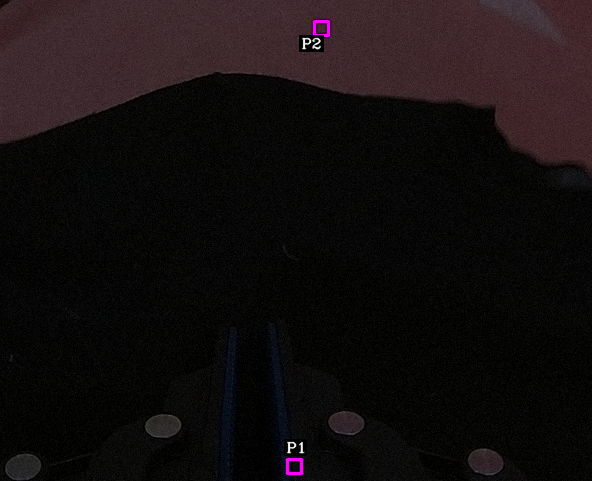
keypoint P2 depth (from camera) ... 24.2 cm
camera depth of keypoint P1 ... 7.3 cm
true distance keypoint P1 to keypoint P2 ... 23.5 cm
